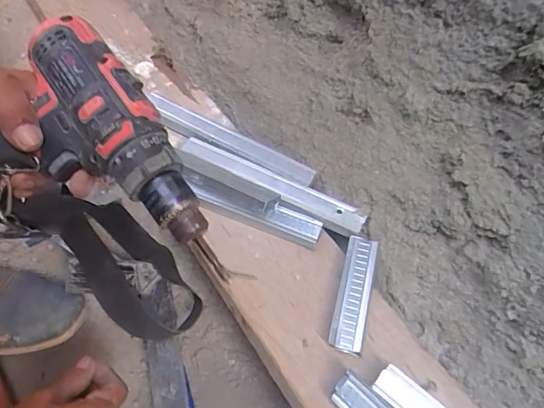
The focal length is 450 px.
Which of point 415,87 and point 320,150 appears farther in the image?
point 320,150

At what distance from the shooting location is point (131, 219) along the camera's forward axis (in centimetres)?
57.9

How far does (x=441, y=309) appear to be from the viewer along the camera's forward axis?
0.436 m

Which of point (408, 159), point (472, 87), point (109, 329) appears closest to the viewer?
point (472, 87)

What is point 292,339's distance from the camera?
401 mm

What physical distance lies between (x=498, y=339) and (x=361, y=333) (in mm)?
123

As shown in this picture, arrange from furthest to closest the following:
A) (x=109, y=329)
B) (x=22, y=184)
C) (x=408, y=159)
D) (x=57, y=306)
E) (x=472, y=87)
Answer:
(x=109, y=329) > (x=57, y=306) > (x=408, y=159) > (x=472, y=87) > (x=22, y=184)

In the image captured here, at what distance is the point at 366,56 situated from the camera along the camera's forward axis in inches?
16.31

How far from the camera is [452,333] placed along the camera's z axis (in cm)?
43.0

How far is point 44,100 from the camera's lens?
12.18 inches

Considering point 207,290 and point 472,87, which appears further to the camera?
point 207,290

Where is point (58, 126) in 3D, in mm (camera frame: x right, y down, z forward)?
(-151, -55, 306)

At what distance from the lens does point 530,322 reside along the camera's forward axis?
38.0 centimetres

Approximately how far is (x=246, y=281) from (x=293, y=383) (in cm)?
10.0

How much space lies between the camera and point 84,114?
285mm

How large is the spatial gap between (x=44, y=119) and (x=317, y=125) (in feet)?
0.935

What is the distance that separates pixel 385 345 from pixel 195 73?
19.20 inches

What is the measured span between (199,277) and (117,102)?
1.054ft

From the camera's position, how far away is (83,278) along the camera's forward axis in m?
0.487

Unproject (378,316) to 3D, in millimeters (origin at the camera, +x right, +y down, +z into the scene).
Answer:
(96, 103, 416)

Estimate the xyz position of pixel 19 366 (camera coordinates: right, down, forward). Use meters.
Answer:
(-0.284, 0.182, 0.482)

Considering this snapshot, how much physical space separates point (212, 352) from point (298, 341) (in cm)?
15.2
